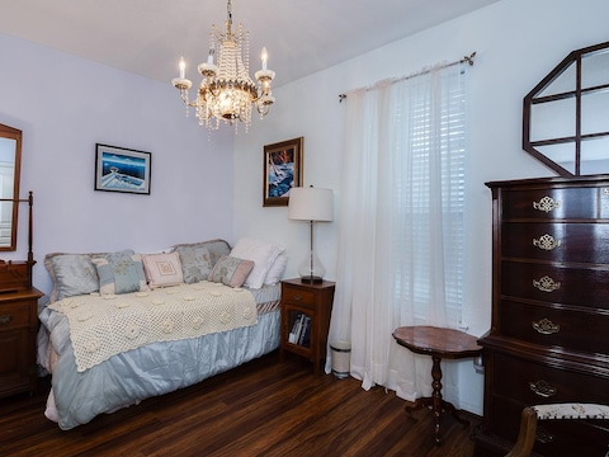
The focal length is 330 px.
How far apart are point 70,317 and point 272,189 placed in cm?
232

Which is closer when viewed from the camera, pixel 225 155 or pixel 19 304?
pixel 19 304

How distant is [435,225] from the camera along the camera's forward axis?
8.39ft

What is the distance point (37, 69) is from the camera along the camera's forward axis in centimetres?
264

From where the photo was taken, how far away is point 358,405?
253 centimetres

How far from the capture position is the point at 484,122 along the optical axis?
8.11 ft

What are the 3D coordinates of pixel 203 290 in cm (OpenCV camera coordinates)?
(-93, 56, 296)

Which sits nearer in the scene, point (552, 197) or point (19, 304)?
point (552, 197)

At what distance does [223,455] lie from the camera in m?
1.88

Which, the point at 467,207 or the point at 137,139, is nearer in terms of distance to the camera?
the point at 467,207

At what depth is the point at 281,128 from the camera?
3.72 metres

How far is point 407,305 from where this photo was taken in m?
2.69

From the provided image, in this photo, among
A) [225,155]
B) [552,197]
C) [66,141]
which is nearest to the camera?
[552,197]

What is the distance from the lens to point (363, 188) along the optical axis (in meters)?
2.95

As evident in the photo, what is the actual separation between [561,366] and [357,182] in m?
1.81

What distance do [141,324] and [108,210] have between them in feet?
4.84

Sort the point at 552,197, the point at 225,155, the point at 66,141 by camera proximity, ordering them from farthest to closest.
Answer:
the point at 225,155 > the point at 66,141 > the point at 552,197

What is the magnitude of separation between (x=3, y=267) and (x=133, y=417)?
152 centimetres

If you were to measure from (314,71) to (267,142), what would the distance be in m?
0.92

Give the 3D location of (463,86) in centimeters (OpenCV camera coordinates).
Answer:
(112, -102, 255)

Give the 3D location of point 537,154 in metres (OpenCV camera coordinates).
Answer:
(1.42, -0.46, 2.26)

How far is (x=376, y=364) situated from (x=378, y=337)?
0.23m

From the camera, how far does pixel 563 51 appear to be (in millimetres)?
2234
